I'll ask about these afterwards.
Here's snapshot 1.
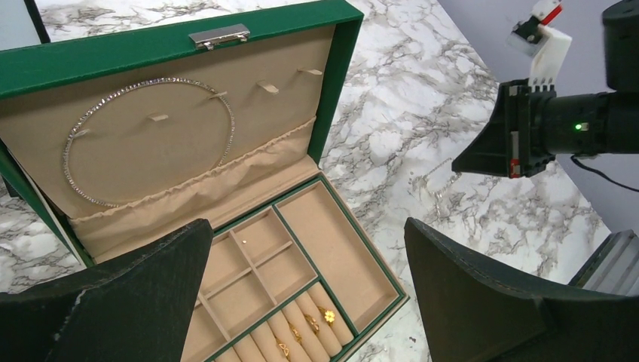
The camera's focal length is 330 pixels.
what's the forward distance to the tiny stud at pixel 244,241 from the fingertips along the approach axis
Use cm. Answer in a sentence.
It's 8.0 cm.

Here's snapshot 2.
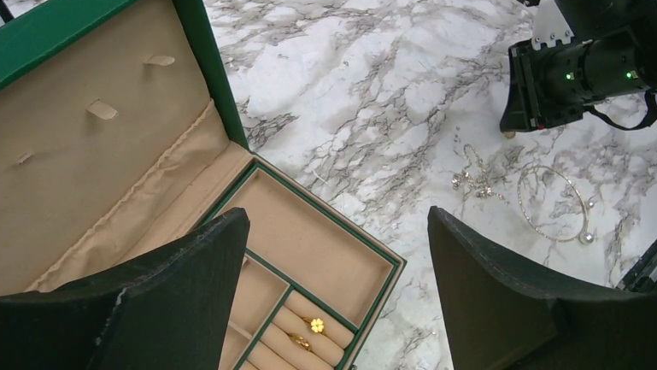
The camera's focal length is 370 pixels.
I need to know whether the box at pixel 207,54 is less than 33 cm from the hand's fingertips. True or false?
true

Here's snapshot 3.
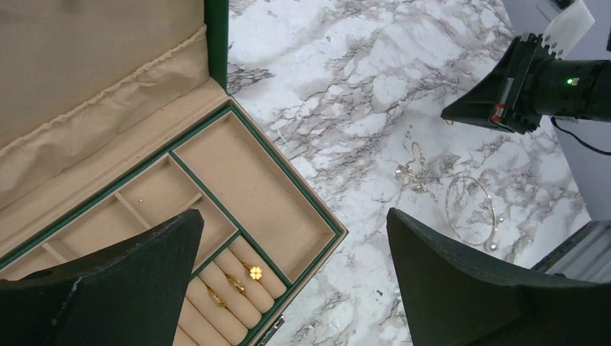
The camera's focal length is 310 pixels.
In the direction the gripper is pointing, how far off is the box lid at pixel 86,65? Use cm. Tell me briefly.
Around 7.6 cm to go.

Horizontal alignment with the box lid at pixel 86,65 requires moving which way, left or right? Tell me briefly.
Easy: left.

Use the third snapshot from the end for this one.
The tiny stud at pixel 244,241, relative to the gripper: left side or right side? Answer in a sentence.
The answer is left.

